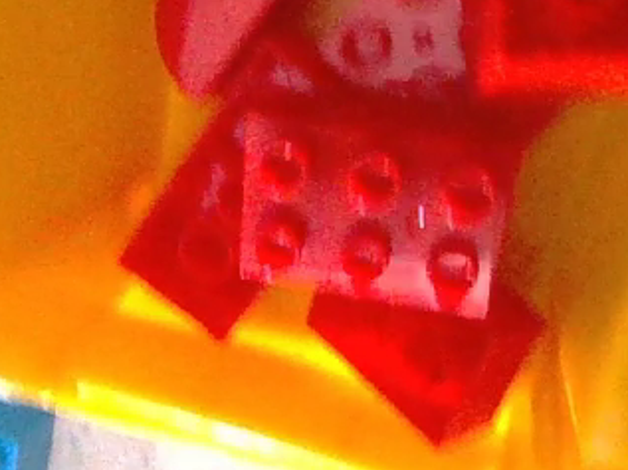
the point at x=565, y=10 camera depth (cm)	12.0
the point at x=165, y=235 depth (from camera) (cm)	17.0
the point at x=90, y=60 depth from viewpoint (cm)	14.8
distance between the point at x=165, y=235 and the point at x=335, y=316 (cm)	4.2
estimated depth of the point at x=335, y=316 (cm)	17.5
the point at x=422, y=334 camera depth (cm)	16.3
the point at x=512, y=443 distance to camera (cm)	16.7
